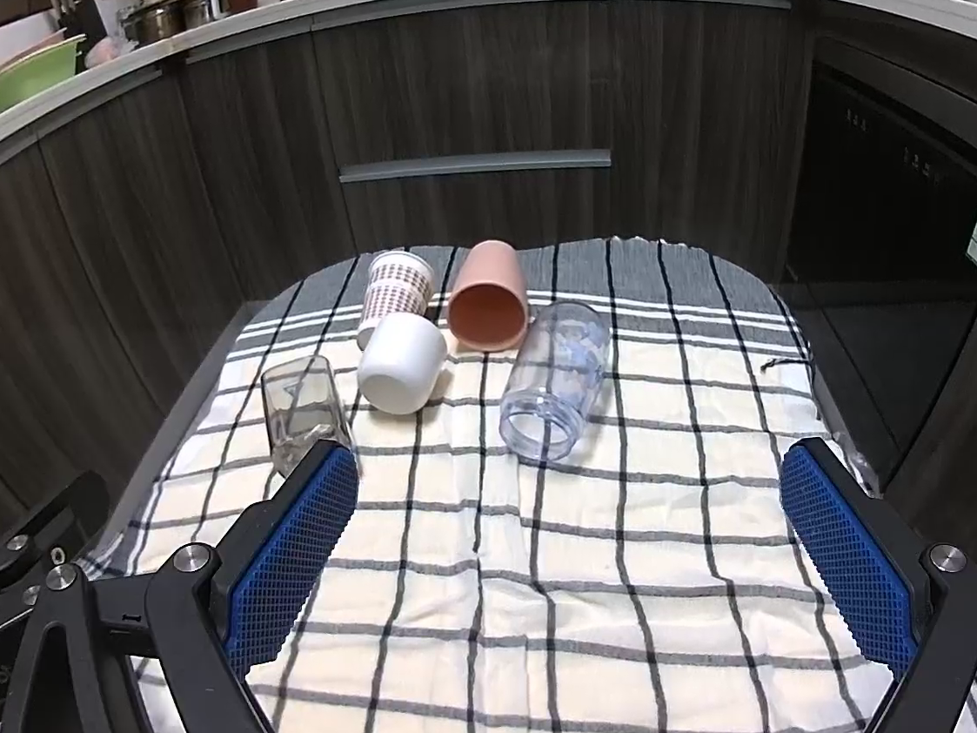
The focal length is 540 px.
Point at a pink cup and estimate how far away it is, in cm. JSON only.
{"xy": [490, 310], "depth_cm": 49.7}
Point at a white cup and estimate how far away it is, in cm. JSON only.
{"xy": [403, 361], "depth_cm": 40.3}
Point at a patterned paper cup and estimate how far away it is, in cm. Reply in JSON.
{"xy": [398, 279], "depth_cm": 49.2}
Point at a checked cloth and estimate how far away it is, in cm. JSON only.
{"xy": [601, 636], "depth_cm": 26.8}
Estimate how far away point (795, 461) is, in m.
0.103
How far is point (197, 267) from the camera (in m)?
1.060
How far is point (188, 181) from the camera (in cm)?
100.9
